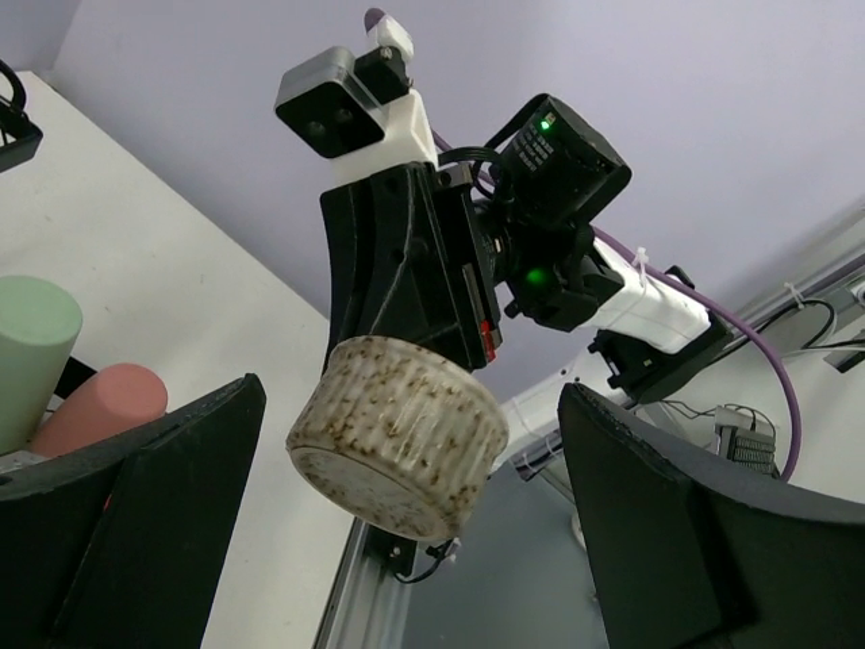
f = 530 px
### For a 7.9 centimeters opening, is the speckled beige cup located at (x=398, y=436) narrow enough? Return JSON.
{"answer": true}

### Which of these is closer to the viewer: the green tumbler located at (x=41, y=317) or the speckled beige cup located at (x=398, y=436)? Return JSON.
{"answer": "speckled beige cup"}

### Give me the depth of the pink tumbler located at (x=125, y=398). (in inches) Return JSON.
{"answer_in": 15.4}

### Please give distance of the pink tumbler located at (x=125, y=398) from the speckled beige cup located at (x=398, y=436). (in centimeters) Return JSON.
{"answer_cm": 32.1}

